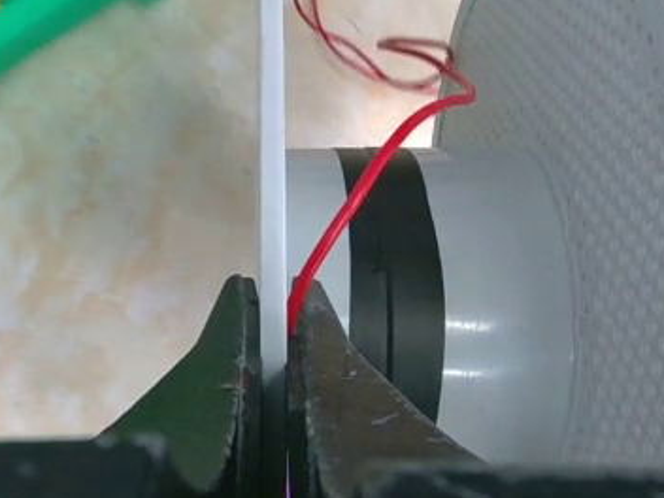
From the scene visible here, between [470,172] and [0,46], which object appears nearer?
[470,172]

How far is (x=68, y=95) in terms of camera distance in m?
0.332

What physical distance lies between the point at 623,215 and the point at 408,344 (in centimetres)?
4.8

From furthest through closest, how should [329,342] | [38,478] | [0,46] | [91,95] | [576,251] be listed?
1. [91,95]
2. [0,46]
3. [576,251]
4. [329,342]
5. [38,478]

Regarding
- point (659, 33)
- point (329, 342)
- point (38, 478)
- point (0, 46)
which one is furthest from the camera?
point (0, 46)

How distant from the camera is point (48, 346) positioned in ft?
1.075

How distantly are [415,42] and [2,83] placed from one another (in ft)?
0.603

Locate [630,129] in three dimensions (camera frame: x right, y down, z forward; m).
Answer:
(0.051, -0.021, 0.143)

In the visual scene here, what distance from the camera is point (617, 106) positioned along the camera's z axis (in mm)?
147

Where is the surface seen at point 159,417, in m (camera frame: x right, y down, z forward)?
(-0.018, 0.017, 0.085)

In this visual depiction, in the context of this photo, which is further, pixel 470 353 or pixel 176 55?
pixel 176 55

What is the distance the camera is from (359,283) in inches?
6.58

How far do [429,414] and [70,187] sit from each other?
8.46 inches

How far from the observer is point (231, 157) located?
1.149 ft

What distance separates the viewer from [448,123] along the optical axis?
0.763 ft

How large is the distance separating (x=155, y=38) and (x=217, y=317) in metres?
0.251

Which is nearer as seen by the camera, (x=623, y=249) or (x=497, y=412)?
(x=623, y=249)

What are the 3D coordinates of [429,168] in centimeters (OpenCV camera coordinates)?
(2.2, -1.8, 18.5)

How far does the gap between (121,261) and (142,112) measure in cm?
6.4

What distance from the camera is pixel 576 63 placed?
16.2cm

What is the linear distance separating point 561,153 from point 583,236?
1.9cm

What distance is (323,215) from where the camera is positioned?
170 mm

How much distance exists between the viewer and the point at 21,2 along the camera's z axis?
254mm
